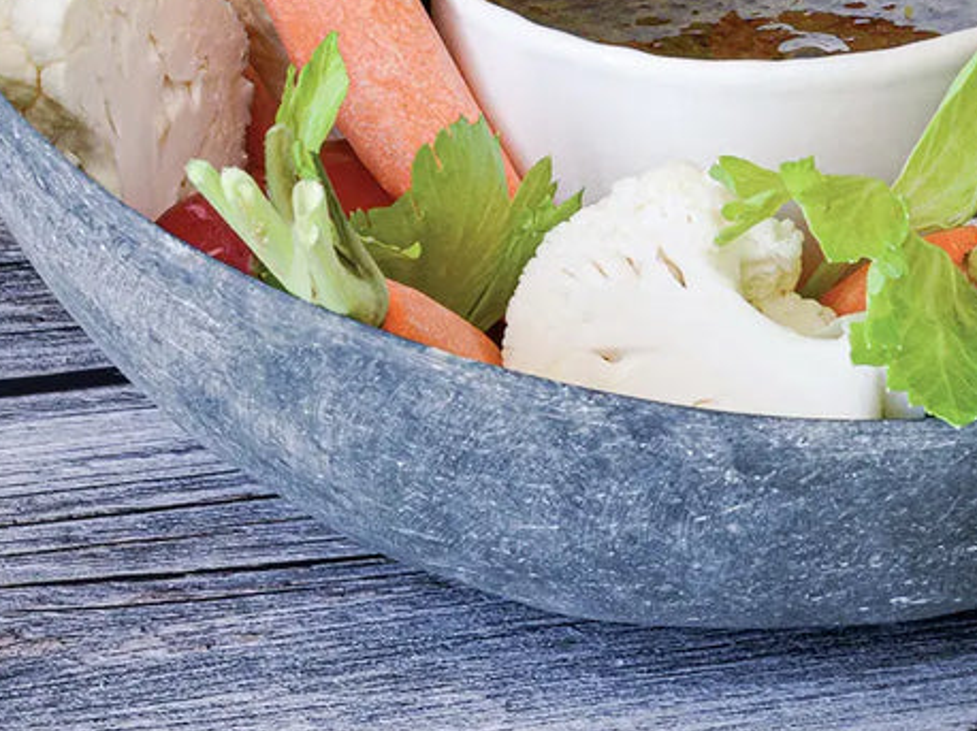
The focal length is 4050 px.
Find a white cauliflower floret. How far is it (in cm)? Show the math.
Pixel: (683, 310)
Edge pixels: (530, 263), (879, 374)
Size in pixels = sqrt((879 - 530)**2 + (374 - 263)**2) = 366 px
Actual size ~ 5.3 cm
Distance from the camera = focal length * actual size / size in pixels = 4050 * 5.3 / 366 = 58.6 cm
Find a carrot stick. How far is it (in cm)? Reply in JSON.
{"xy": [363, 13], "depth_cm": 63.8}
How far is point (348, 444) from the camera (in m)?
0.566
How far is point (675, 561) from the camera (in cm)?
56.6
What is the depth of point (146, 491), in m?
0.654
